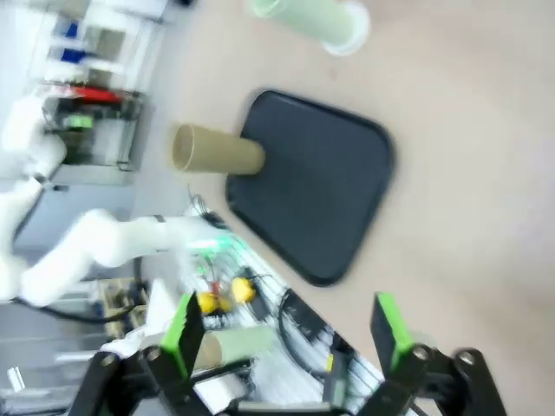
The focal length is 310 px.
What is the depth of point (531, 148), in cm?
26.2
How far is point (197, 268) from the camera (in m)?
0.928
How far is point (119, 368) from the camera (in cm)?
8.7
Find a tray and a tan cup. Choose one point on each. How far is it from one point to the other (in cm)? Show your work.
Tray: pixel (317, 181), depth ≈ 48.8 cm
Tan cup: pixel (217, 148), depth ≈ 50.1 cm
Difference in the image plane ≈ 17.3 cm
Depth difference = 50.1 − 48.8 = 1.3 cm
Total distance = √(difference in the image plane² + depth difference²) = √(17.3² + 1.3²) = 17.3 cm
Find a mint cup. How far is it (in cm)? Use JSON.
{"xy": [312, 17], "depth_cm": 35.9}
